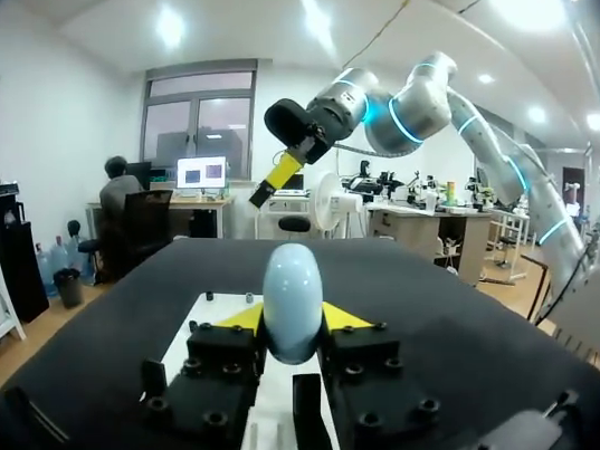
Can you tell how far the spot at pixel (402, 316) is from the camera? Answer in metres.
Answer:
Estimated at 0.292m.
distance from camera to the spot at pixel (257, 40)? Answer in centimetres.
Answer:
It's 192.3cm away.
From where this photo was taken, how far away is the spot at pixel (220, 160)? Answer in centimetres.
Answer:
The depth is 226.2cm.
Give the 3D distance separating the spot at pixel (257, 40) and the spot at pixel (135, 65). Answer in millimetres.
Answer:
Close to 1648mm.
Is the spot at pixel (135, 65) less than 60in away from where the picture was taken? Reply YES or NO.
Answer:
NO.
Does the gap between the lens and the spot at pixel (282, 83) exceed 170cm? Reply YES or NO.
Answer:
YES.
